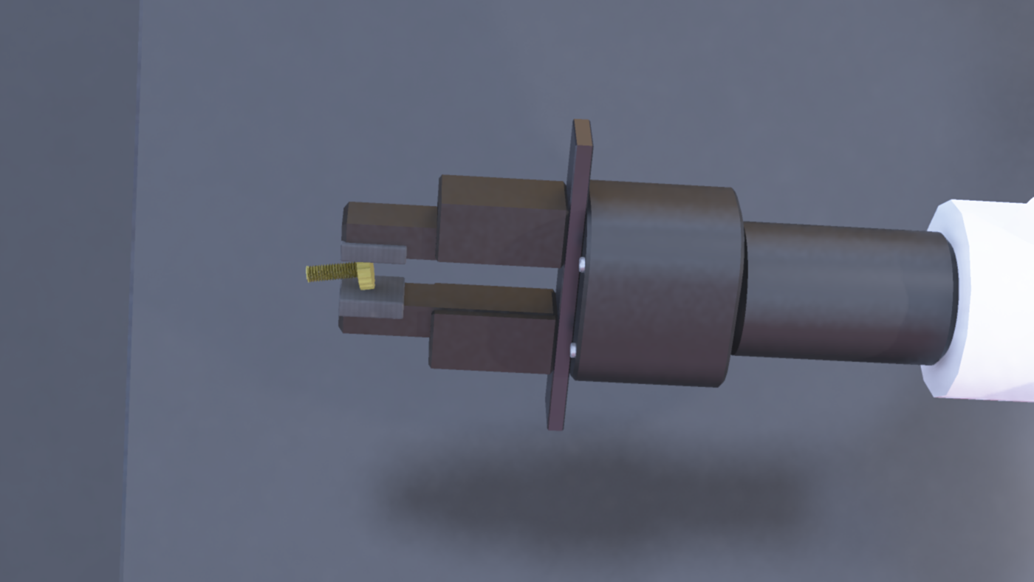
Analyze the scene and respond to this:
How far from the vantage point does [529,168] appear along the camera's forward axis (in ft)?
2.90

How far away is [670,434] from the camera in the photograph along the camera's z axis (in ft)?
2.77

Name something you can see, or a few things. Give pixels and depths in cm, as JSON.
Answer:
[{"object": "bolt", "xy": [343, 272], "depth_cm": 68.5}]

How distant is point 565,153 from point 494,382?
0.363ft

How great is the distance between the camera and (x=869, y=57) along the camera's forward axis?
0.90 m

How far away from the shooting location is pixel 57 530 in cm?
159.7

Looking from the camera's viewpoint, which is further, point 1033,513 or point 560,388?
point 1033,513

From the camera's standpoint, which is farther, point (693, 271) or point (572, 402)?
point (572, 402)

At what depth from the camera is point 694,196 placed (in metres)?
0.68

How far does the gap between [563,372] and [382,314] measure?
0.220ft

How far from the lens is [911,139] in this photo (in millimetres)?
891

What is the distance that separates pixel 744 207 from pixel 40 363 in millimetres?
915

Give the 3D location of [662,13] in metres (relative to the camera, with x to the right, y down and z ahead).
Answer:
(0.067, -0.127, 0.910)

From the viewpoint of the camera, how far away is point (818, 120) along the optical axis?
894mm

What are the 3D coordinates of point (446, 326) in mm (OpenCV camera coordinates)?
(-24, 12, 686)

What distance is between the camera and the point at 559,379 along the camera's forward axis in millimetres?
699

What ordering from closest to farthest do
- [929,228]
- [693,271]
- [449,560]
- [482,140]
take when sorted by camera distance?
[693,271] < [929,228] < [449,560] < [482,140]

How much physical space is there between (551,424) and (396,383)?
156 millimetres
